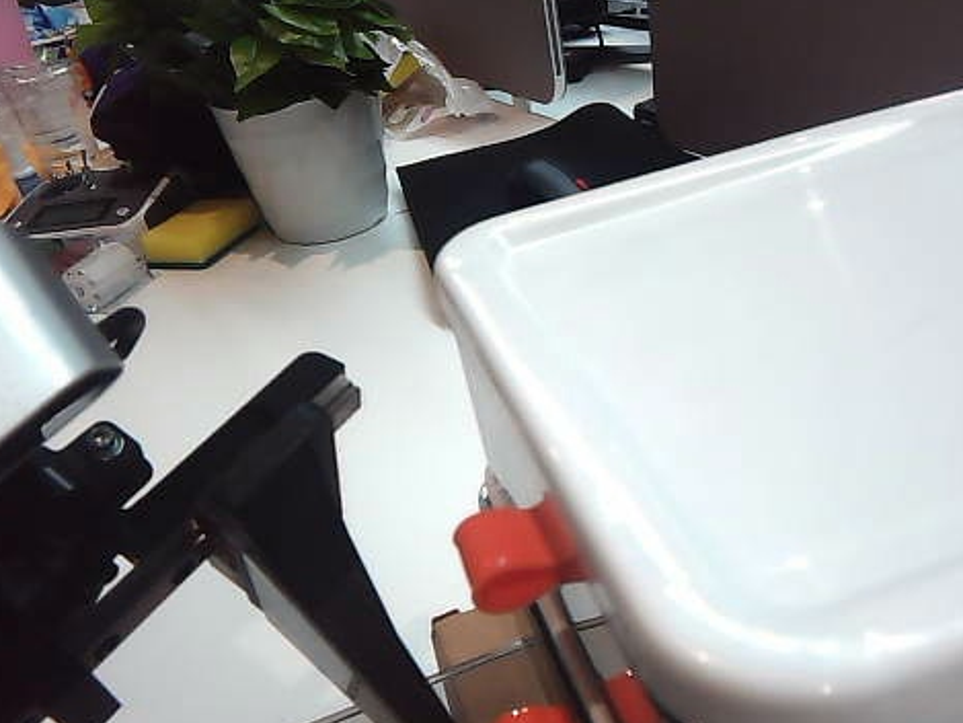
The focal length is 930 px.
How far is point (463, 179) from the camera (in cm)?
92.1
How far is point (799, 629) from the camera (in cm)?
9.2
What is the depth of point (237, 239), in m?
0.940
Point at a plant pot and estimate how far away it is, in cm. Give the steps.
Location: (309, 159)
Opposite edges: (246, 178), (382, 164)
Apparent size = √((382 − 246)² + (178 − 164)²) = 137 px
Real size ≈ 12.7 cm
Distance = focal length × real size / apparent size = 930 × 12.7 / 137 = 86.2 cm
